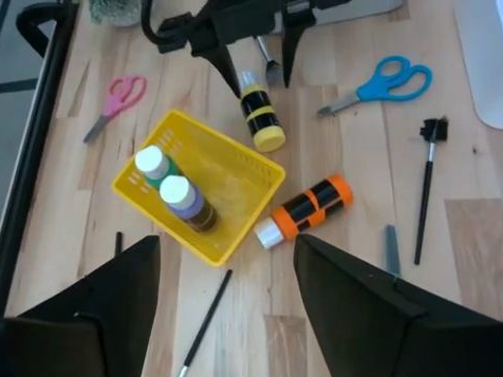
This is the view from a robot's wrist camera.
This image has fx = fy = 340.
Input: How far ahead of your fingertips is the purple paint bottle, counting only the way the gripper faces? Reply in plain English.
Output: The remaining forward travel before the fingers are even with the purple paint bottle is 0.177 m.
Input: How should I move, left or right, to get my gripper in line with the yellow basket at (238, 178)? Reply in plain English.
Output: Relative to the end effector, the yellow basket falls on the right.
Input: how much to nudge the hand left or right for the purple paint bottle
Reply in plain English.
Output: Laterally, the purple paint bottle lies away from the gripper tips by 0.026 m to the left.
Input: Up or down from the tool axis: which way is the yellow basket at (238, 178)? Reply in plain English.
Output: In the end effector's frame, pointing straight at the yellow basket at (238, 178) requires the gripper to move down.
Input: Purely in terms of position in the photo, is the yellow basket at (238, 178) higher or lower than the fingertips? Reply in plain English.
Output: In the photo, the yellow basket at (238, 178) appears higher than the fingertips.
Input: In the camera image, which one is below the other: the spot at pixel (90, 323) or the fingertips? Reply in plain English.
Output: The spot at pixel (90, 323) appears below the fingertips in the camera image.
